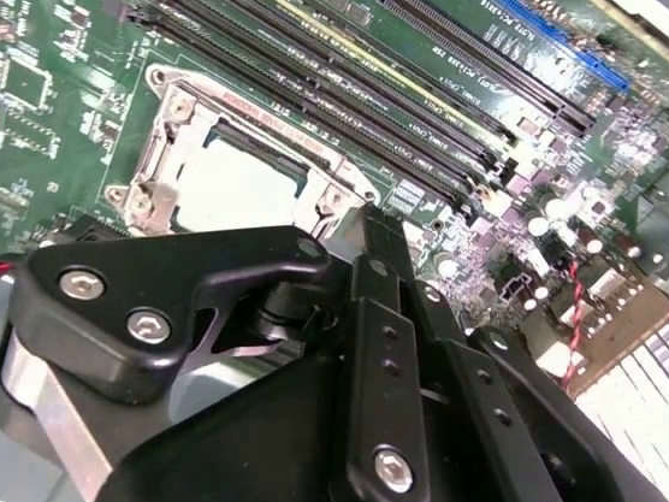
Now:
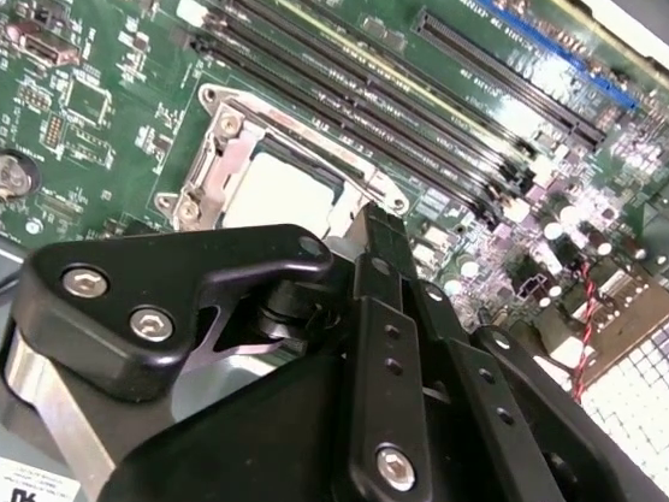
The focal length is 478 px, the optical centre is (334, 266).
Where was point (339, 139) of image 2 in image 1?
[302, 125]
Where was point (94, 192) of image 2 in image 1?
[39, 183]
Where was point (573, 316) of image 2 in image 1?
[561, 319]
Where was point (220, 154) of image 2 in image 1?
[172, 142]
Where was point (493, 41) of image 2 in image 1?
[468, 14]
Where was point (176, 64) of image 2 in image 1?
[120, 41]
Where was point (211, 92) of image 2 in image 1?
[159, 73]
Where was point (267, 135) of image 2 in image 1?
[222, 120]
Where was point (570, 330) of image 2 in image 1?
[558, 335]
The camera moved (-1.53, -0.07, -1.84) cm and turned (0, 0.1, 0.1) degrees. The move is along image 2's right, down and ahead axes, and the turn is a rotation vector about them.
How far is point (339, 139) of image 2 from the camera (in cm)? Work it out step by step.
Same point in image 1: (302, 125)
Lens distortion: small
With the camera's turn undone = (302, 125) rotated by (0, -0.1, -0.1) degrees = (301, 125)
Disparity in x = 301 - 339 = -38 px
Pixels from centre = 301 - 334 = -33 px
Depth = (focal length * move right - pixels from centre * move ahead) / disparity = (478 * (-1.53) - (-33) * (-1.84)) / (-38) = (-731.34 - 60.72) / (-38) = -792.06 / (-38) = 20.8 cm
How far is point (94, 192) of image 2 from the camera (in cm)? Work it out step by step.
Same point in image 1: (39, 183)
Lens distortion: small
With the camera's turn undone = (39, 183) rotated by (0, -0.1, -0.1) degrees = (38, 183)
Disparity in x = 38 - 94 = -56 px
Pixels from centre = 38 - 334 = -296 px
Depth = (focal length * move right - pixels from centre * move ahead) / disparity = (478 * (-1.53) - (-296) * (-1.84)) / (-56) = (-731.34 - 544.64) / (-56) = -1275.98 / (-56) = 22.8 cm
